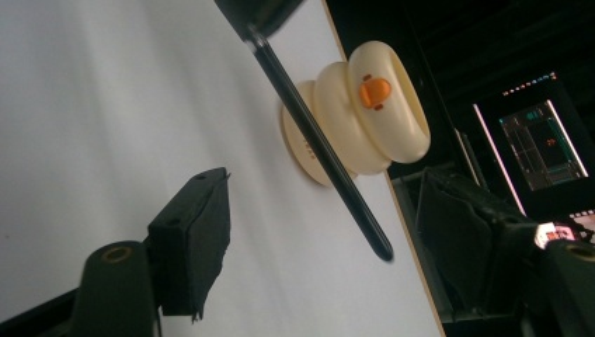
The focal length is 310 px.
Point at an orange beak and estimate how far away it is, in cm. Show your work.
Position in the image: (375, 90)
Edge pixels: (359, 93), (389, 93)
Size in the image = 389 - 359 = 30 px
Physical size: about 2.0 cm
Distance from the camera = focal length * physical size / size in the image = 310 * 2.0 / 30 = 20.7 cm
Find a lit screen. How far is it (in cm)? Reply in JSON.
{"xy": [543, 141], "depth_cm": 145.6}
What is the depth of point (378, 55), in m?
0.22
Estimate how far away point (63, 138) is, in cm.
12.0
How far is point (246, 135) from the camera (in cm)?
21.8
